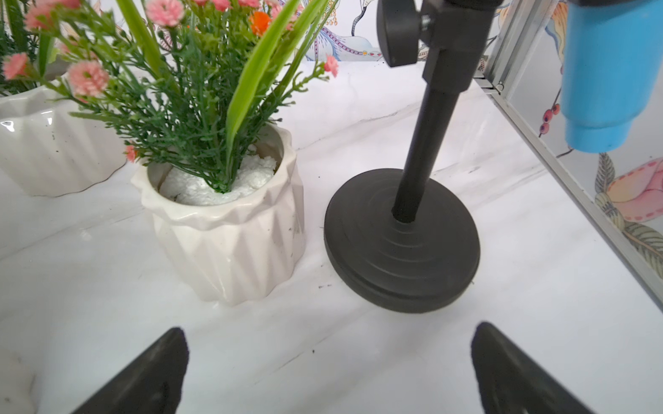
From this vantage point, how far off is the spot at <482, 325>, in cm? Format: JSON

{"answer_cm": 9.6}

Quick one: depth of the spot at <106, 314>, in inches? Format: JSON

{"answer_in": 6.9}

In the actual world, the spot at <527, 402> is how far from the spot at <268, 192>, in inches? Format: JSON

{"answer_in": 4.5}

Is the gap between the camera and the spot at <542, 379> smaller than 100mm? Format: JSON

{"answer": true}

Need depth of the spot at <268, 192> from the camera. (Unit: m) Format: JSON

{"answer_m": 0.137}

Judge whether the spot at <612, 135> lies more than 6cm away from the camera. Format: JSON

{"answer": true}

